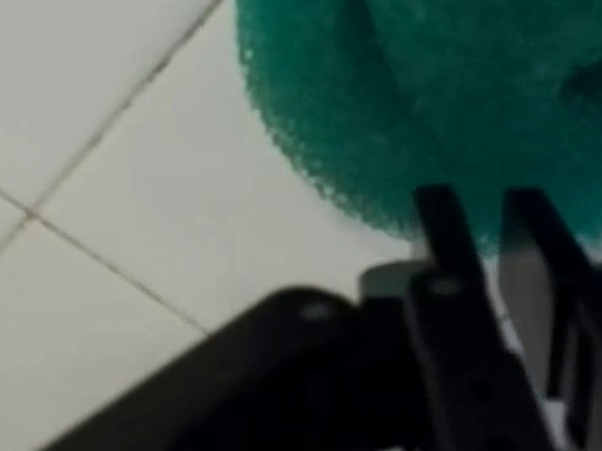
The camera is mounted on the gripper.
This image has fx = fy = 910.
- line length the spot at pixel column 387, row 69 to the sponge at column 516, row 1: 1 inch
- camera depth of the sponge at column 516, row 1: 6 inches
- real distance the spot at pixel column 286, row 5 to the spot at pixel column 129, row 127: 3 inches
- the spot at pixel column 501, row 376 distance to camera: 4 inches
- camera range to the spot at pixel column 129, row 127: 9 inches
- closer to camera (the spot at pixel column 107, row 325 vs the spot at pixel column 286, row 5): the spot at pixel column 286, row 5
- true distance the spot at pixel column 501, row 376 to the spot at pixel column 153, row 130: 6 inches
